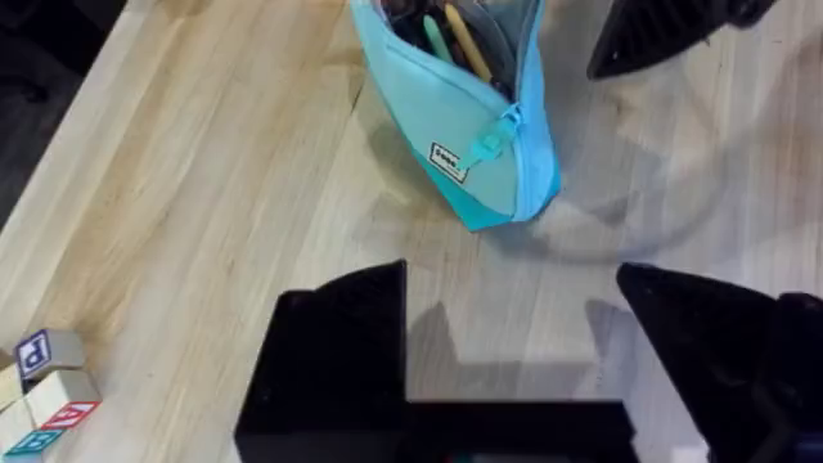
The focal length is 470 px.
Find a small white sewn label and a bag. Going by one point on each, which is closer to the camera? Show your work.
Small white sewn label: pixel (444, 158), depth: about 32.2 cm
Bag: pixel (476, 133), depth: about 29.2 cm
Comparison: 29.2 < 32.2
Closer: bag
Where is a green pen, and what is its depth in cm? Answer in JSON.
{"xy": [430, 25], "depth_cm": 36.0}
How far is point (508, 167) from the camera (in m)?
0.288
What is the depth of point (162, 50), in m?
0.486
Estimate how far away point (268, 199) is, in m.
0.394
